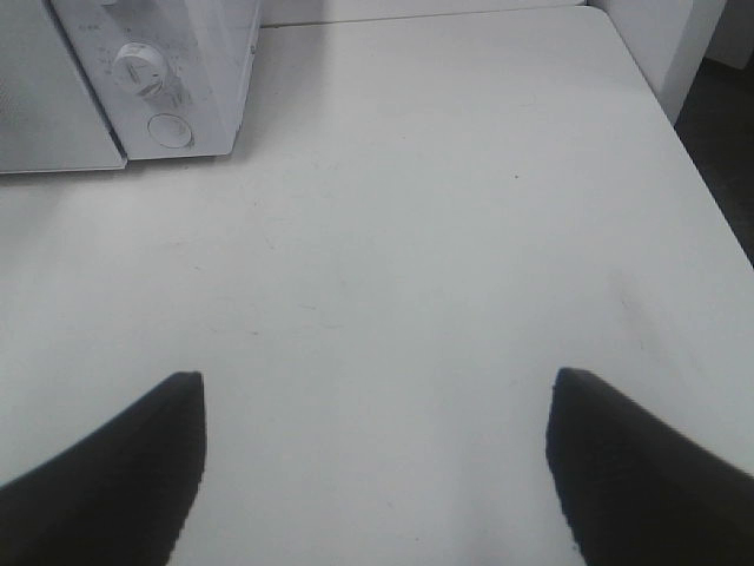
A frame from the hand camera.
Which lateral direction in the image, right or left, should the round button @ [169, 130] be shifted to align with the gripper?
Right
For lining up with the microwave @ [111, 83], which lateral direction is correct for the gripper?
Left
